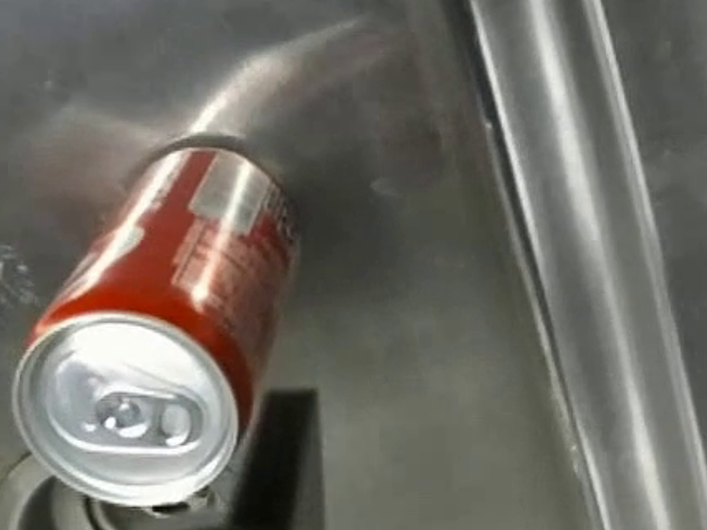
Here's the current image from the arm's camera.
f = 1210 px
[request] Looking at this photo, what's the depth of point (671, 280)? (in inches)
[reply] 9 inches
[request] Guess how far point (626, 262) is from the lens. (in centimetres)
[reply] 24 centimetres
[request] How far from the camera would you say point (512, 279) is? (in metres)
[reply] 0.25 metres
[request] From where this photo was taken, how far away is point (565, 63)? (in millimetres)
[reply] 225 millimetres
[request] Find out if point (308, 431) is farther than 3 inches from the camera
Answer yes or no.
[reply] yes
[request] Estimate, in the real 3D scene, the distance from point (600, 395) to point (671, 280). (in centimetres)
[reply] 3 centimetres
